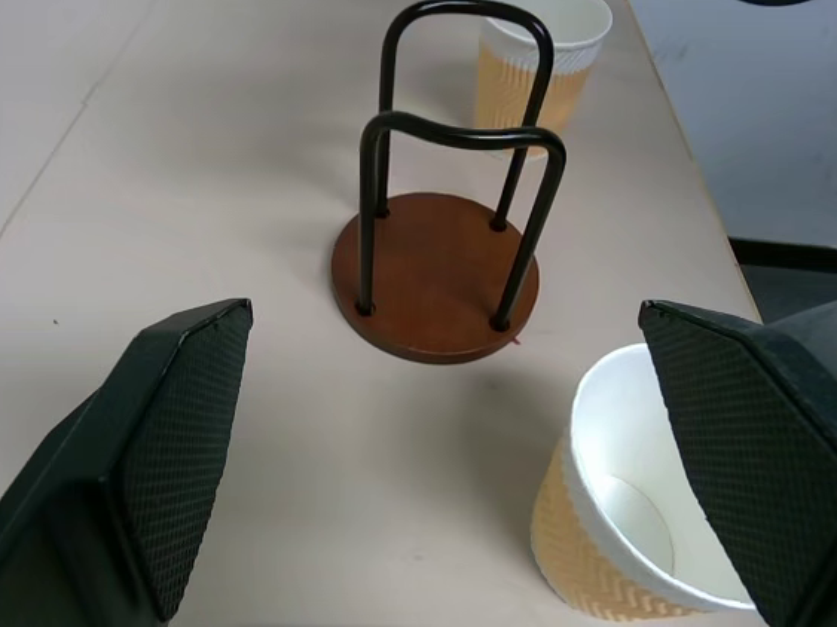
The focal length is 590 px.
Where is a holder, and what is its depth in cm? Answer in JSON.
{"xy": [437, 251], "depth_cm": 30.2}
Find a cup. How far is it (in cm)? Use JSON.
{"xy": [626, 546], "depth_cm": 14.3}
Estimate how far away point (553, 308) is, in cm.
29.1
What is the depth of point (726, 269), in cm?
31.1
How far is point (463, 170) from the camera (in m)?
0.350
